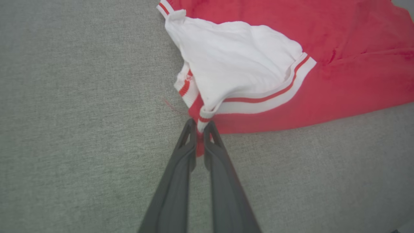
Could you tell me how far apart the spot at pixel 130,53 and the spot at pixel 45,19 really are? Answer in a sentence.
Taking depth into account, the spot at pixel 130,53 and the spot at pixel 45,19 are 12.1 centimetres apart.
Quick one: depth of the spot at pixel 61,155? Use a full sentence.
The distance from the camera to the spot at pixel 61,155 comes out to 12.7 centimetres.
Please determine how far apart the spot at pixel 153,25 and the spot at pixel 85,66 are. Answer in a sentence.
The segment joining the spot at pixel 153,25 and the spot at pixel 85,66 has a length of 8.6 centimetres.
